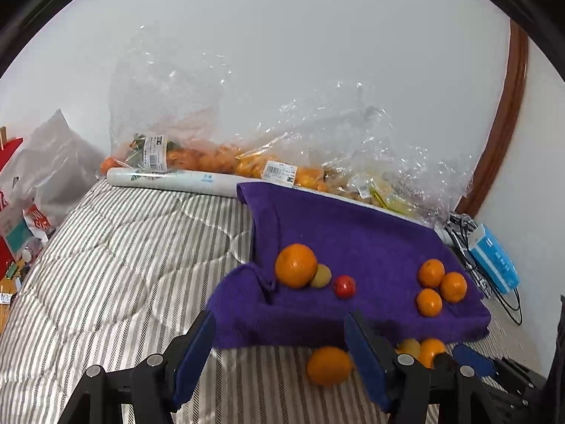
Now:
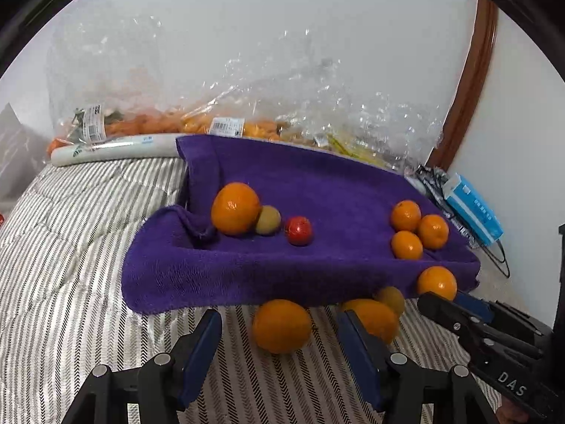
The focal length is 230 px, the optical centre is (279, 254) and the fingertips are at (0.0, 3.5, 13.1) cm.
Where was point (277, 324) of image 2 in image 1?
[326, 365]
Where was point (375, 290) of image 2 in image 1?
[400, 341]
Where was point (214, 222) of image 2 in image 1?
[278, 275]
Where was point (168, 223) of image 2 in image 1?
[246, 280]
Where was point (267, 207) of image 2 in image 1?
[321, 266]
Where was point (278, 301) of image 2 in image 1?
[328, 347]
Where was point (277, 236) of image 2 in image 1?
[327, 290]
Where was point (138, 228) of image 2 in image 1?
[206, 270]
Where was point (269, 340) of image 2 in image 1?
[318, 375]
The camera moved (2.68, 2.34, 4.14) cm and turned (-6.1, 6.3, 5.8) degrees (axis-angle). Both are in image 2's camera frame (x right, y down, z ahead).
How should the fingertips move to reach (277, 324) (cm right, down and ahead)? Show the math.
Same point in image 1: (326, 365)
Lens distortion: too large to triangulate
Depth ≈ 11.8 cm
Right of the camera = (x − centre x) × depth ÷ focal length = (277 − 279) × 11.8 ÷ 230 = -0.1 cm
Down from the camera = (y − centre y) × depth ÷ focal length = (324 − 254) × 11.8 ÷ 230 = 3.6 cm
From the fingertips = (right, down, depth) − fingertips = (-0.1, 3.6, 11.8) − (0.0, 3.5, 13.1) = (-0.1, 0.1, -1.3) cm
Is that point where the fingertips would close? yes
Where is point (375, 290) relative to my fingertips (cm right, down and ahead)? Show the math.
Same point in image 1: (400, 341)
Lens distortion: too large to triangulate
Depth ≈ 16.6 cm
Right of the camera ≈ 7.5 cm
Down from the camera ≈ 2.8 cm
From the fingertips = (right, down, depth) − fingertips = (7.5, 2.8, 16.6) − (0.0, 3.5, 13.1) = (7.5, -0.7, 3.5) cm
Is that point where the fingertips would close? no
